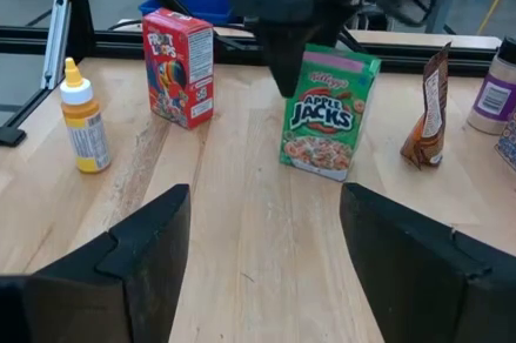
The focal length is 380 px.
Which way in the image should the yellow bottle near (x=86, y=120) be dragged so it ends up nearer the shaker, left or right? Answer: right
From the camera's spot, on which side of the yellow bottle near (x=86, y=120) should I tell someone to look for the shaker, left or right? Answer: right
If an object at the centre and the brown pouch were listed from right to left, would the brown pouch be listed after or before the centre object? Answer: before
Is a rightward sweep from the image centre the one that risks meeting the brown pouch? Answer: yes
